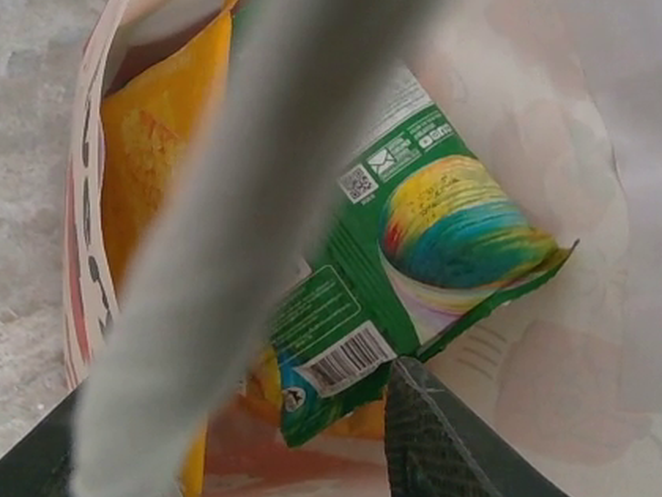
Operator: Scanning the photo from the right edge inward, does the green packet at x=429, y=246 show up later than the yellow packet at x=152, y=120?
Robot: no
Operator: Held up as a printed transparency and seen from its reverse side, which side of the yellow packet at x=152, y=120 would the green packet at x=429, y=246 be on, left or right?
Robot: left
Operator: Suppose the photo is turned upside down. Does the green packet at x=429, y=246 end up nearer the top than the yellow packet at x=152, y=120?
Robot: yes
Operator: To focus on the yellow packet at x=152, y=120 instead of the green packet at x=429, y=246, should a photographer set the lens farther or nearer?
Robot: nearer
